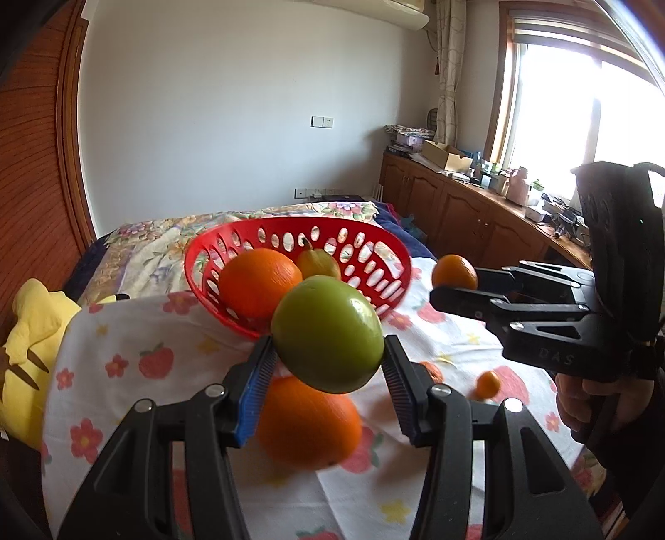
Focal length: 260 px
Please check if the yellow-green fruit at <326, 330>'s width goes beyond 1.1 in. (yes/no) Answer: Yes
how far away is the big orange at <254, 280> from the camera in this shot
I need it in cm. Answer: Approximately 24.9 cm
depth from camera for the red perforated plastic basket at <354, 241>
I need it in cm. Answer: Approximately 36.1 cm
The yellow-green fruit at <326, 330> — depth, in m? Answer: Approximately 0.100 m
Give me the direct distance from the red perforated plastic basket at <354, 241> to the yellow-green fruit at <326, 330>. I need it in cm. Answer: Approximately 27.2 cm
